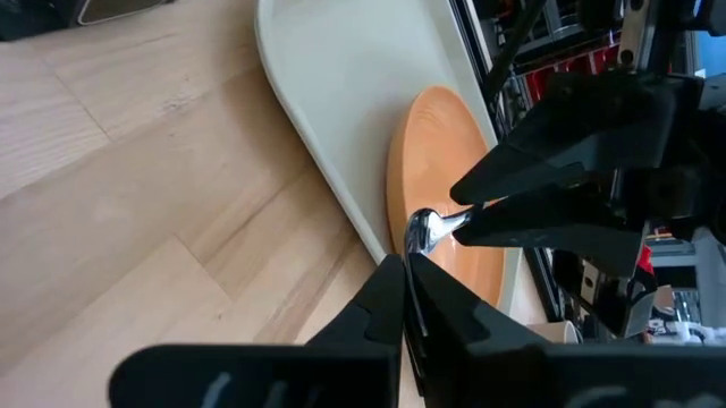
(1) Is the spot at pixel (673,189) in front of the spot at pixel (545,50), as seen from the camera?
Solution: yes
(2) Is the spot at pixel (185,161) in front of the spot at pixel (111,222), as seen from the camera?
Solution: no
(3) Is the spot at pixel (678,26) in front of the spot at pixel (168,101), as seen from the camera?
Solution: yes
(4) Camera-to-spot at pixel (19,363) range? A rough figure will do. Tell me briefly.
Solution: Roughly 0.12 m.
